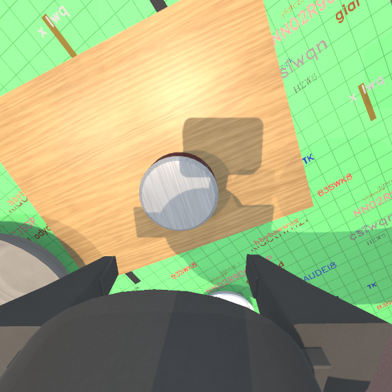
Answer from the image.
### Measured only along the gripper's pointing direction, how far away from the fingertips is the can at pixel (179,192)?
~4.4 in

